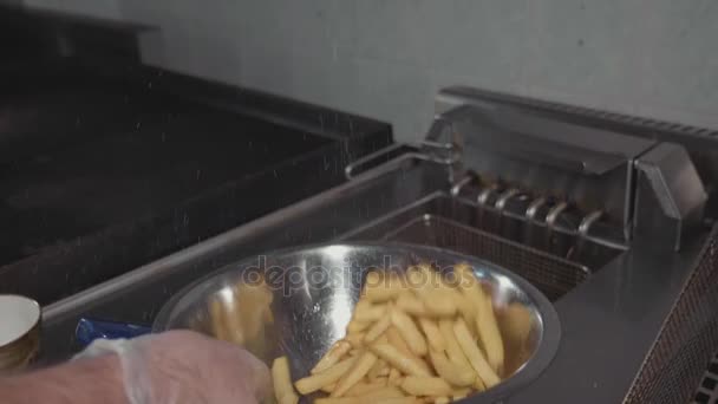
Measured from the camera, the blue object @ (106, 331) is 1018 millimetres away.
Physically, the french fry @ (482, 315) is about 94 millimetres in length.
The range from the camera to the french fry @ (482, 315) is 1012 millimetres.
